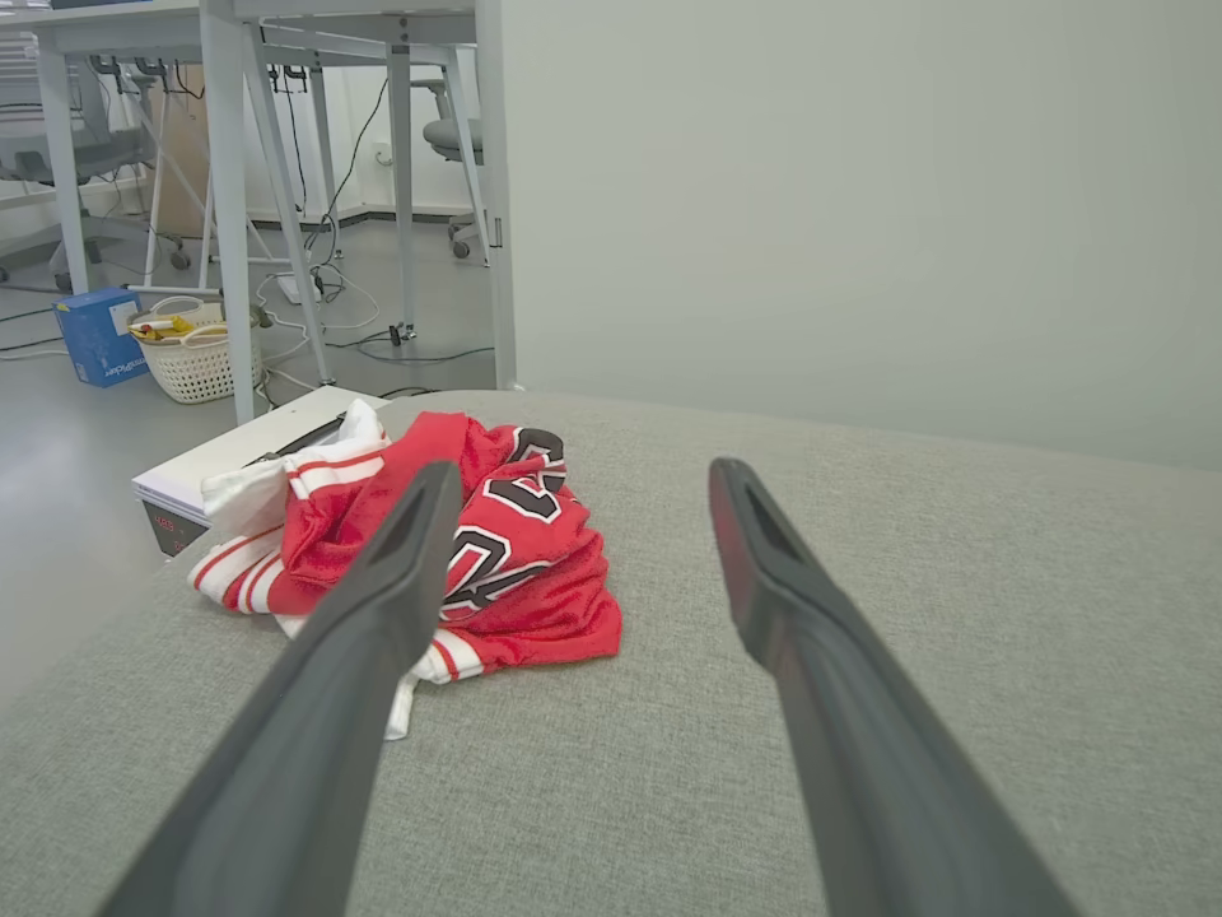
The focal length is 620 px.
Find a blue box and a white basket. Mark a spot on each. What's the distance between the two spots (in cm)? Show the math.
Blue box: pixel (93, 313), depth ≈ 138.6 cm
White basket: pixel (189, 364), depth ≈ 130.8 cm
Offset in the image plane ≈ 30.0 cm
Depth offset = 138.6 - 130.8 = 7.8 cm
Straight-line distance = sqrt(offset in the image plane^2 + depth offset^2) = sqrt(30.0^2 + 7.8^2) = 31.0 cm
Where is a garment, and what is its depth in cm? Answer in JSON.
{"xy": [528, 606], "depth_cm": 27.1}
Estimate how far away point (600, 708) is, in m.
0.251
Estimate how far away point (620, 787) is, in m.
0.224
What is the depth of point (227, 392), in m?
1.375
